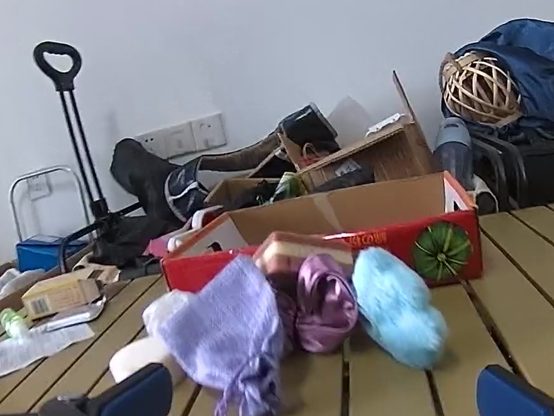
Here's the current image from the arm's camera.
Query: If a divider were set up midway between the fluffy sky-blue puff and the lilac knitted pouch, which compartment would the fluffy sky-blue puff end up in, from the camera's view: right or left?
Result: Right
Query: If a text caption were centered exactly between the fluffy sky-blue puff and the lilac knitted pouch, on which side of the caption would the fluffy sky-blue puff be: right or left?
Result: Right
